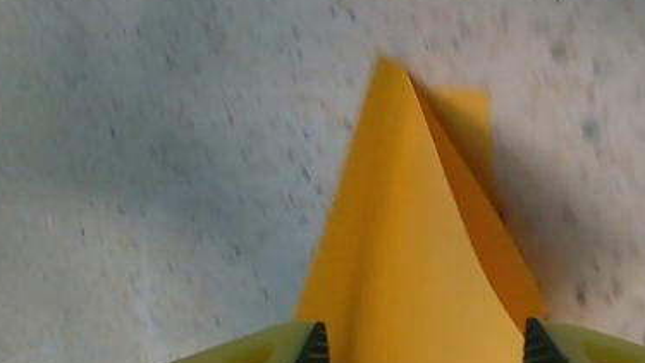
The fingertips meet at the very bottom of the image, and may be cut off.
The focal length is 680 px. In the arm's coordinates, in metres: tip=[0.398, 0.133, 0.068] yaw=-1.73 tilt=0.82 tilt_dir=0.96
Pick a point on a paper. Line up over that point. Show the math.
Paper: at (420, 286)
Where the gripper would land: (630, 246)
Gap right in the picture ≈ -0.055 m
Gap up in the picture ≈ -0.023 m
Picture right, in the arm's axes = (cos(yaw), sin(yaw)) = (cos(-1.73), sin(-1.73)) = (-0.159, -0.987)
Picture up, in the arm's axes = (-sin(yaw), cos(yaw)) = (0.987, -0.159)
Move = gap right × picture right + gap up × picture up = -0.055 × (-0.159, -0.987) + (-0.023) × (0.987, -0.159) = (-0.014, 0.058) m
New position = tip + move = (0.398, 0.133) + (-0.014, 0.058) = (0.384, 0.191) m
Length of the move = √((-0.014)² + 0.058²) = 0.060 m
Lined up to begin with (within 0.02 m)? 0.060 ≥ 0.02, so no
